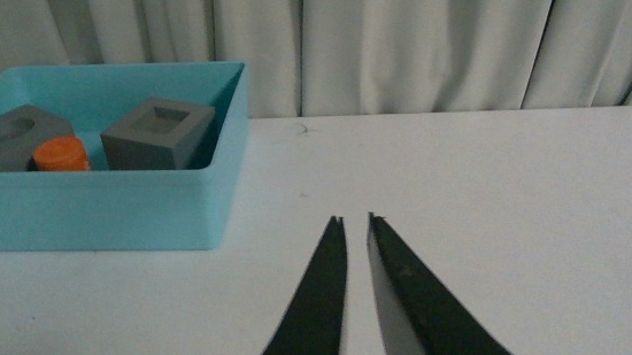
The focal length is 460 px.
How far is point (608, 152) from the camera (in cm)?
58.3
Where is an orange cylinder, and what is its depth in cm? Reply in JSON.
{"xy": [63, 153], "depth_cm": 45.4}
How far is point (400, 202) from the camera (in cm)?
51.0
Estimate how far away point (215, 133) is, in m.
0.535
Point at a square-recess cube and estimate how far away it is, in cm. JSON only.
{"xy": [160, 134], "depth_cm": 47.8}
